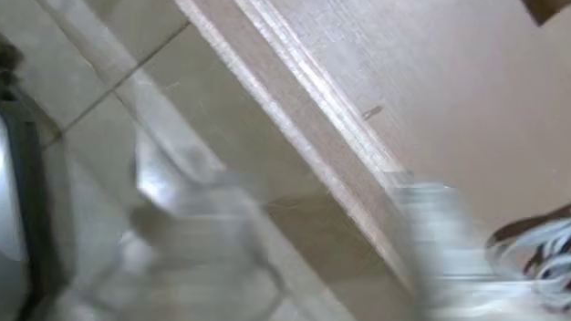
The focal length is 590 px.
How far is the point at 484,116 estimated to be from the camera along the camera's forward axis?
0.434 metres

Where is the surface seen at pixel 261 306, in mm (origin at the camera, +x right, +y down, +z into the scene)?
(-29, 176, 698)

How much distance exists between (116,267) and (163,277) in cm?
5.8

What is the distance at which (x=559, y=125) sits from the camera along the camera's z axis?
0.436m

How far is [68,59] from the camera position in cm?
66.8

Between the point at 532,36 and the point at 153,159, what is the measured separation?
16.46 inches

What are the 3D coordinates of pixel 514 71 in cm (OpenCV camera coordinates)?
(16.1, -6.1, 42.8)

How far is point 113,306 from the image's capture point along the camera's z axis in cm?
69.5

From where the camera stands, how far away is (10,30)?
66.5 cm

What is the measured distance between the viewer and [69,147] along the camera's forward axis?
679mm

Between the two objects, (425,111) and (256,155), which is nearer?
(425,111)

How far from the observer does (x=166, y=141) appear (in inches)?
26.67

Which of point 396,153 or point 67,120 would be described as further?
point 67,120

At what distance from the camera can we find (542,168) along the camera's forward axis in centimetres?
44.0

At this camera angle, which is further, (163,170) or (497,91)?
(163,170)

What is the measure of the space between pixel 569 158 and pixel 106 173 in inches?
18.86

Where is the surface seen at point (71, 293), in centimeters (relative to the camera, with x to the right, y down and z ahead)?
(-25.8, 16.0, 69.7)

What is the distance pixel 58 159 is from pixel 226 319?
0.894 ft

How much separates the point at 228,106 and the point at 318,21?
273mm

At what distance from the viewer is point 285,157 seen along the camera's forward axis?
681mm

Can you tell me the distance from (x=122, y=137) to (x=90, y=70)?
80mm
